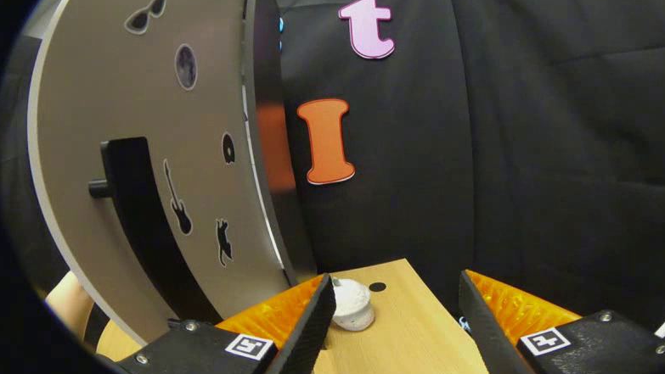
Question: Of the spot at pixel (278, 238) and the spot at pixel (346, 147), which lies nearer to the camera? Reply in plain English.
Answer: The spot at pixel (278, 238) sits closer.

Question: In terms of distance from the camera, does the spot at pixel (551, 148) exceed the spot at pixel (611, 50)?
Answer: yes

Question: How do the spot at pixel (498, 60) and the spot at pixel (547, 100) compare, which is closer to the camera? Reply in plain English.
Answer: The spot at pixel (547, 100) is the nearer one.

